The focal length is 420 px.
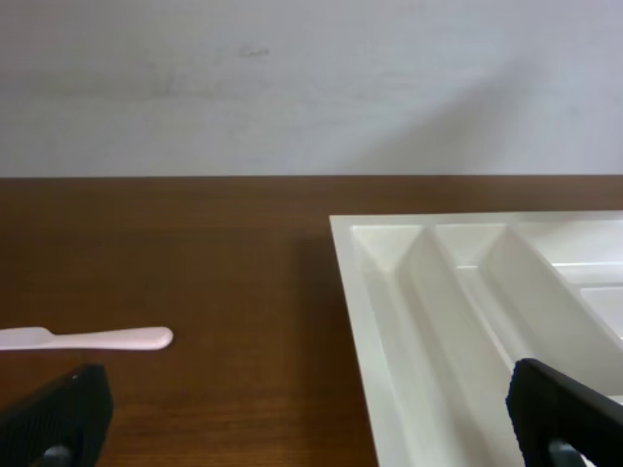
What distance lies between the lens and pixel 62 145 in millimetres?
572

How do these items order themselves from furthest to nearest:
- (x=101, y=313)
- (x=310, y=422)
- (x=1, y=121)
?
(x=1, y=121), (x=101, y=313), (x=310, y=422)

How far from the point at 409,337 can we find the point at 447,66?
37.9 cm

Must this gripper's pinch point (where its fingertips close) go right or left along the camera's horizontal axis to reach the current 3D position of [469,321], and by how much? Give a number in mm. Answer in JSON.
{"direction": "right", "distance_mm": 117}

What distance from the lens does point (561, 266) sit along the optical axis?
0.427 m

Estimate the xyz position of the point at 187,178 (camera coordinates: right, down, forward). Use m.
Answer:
(-0.176, -0.078, 0.600)

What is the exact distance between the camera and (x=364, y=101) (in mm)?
567

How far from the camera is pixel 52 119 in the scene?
554 millimetres

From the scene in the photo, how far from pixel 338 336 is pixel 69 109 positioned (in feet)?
1.533

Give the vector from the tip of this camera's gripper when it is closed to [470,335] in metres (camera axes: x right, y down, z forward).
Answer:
(0.116, 0.040, 0.209)

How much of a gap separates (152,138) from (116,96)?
0.067 meters

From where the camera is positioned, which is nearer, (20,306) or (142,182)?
(20,306)

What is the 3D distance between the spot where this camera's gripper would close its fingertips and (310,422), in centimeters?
20.3

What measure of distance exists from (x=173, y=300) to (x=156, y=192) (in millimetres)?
232

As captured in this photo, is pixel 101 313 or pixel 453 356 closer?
pixel 453 356

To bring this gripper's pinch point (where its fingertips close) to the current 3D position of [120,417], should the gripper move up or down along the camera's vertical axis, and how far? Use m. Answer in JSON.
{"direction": "down", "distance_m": 0.087}

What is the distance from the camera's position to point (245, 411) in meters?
0.283

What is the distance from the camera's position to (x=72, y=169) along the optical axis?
589mm

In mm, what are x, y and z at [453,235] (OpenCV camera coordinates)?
(138, 2, 409)

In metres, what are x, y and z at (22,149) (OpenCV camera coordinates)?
(-0.393, -0.114, 0.570)

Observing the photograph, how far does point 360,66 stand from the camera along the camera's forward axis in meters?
0.545

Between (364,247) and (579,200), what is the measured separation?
353mm

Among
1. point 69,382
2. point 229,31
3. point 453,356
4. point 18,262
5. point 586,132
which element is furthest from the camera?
point 586,132

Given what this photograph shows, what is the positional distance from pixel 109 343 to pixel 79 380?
0.899ft

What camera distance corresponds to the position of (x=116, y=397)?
0.289 meters

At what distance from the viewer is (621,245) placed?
16.69 inches

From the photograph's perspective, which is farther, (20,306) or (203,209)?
(203,209)
